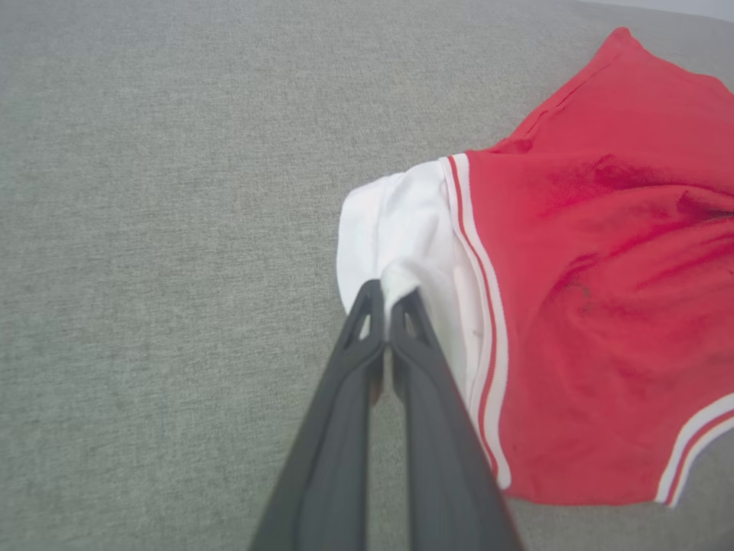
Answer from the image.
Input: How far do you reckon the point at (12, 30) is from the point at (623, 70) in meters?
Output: 0.476 metres
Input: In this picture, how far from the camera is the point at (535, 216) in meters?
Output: 0.200 metres
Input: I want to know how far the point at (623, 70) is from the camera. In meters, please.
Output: 0.283 metres
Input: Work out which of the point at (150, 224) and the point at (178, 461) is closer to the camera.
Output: the point at (178, 461)
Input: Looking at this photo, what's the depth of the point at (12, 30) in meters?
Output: 0.273 metres
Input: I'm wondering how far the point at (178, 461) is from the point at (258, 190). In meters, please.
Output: 0.132 metres
